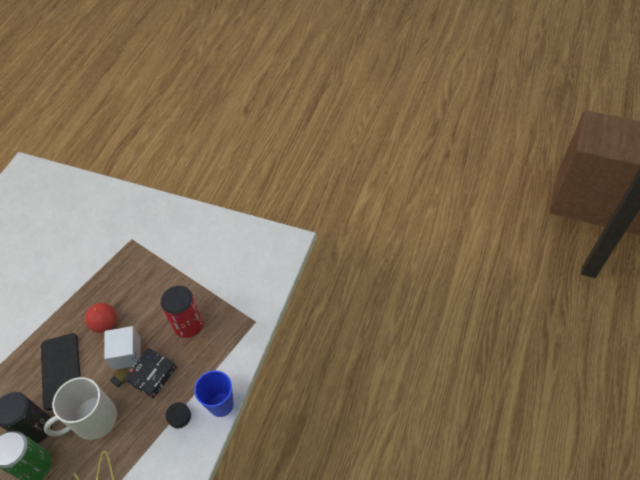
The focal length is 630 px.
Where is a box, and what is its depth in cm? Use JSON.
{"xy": [150, 373], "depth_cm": 128.6}
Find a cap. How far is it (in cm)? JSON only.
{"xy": [178, 415], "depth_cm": 124.4}
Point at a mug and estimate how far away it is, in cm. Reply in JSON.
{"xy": [80, 405], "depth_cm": 127.7}
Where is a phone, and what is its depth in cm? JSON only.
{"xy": [58, 365], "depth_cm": 132.5}
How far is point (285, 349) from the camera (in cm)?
205.2
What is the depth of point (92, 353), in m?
1.347
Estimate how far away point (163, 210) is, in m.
1.557
